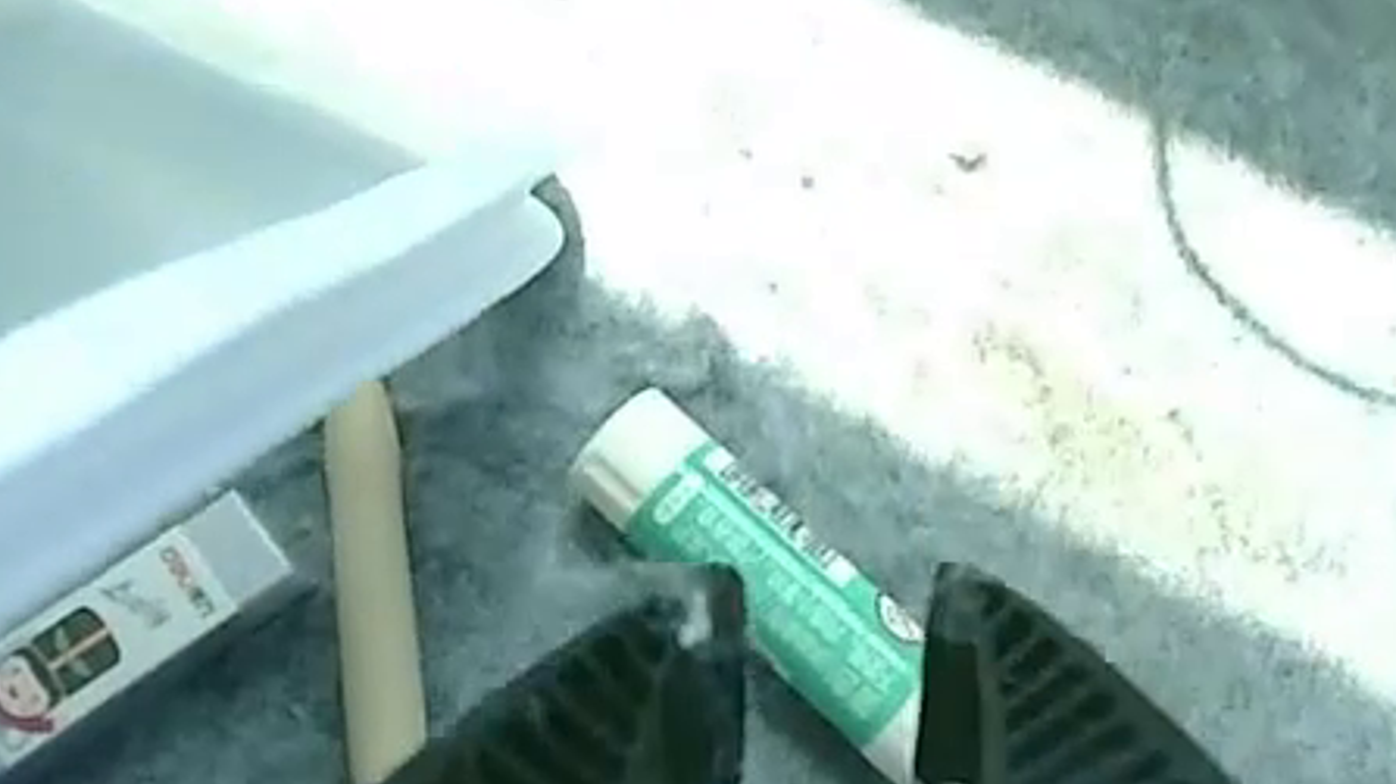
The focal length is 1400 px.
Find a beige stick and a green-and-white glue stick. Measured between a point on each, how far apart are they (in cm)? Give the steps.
Beige stick: at (363, 460), depth ≈ 21.0 cm
Green-and-white glue stick: at (657, 476), depth ≈ 20.4 cm
Offset in the image plane ≈ 4.5 cm
Depth offset = 21.0 - 20.4 = 0.6 cm
Total distance = √(offset in the image plane² + depth offset²) = √(4.5² + 0.6²) = 4.5 cm
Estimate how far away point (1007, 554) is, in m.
0.23
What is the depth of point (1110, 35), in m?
0.26
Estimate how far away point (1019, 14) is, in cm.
26.0
